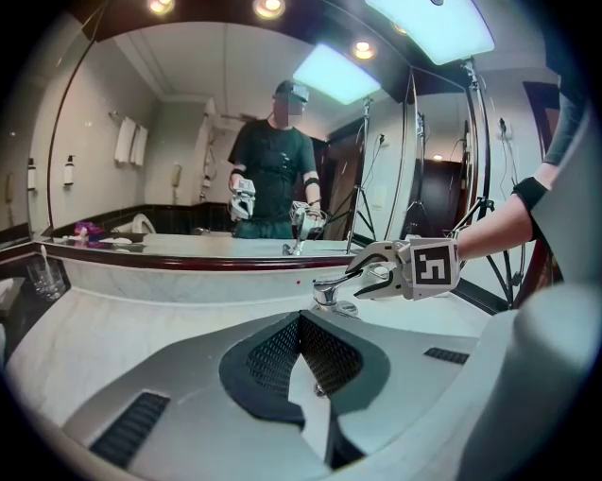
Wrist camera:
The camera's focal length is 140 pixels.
how far away is pixel 209,300 from the camera in this shot
Roughly 30.8cm.
What's the distance between pixel 265,245 and pixel 349,132?
roughly 174.5cm
Quick one: pixel 238,184 or pixel 349,132, which is farther out from the camera?
That would be pixel 349,132.
Ranking pixel 265,245 and pixel 169,276 by distance from the camera, which comes out farther?
Pixel 265,245 is further away.
For pixel 241,209 and pixel 340,120, which is farther from the camera?
It would be pixel 340,120.
Pixel 209,300 and pixel 340,120: distance?
approx 218.9cm
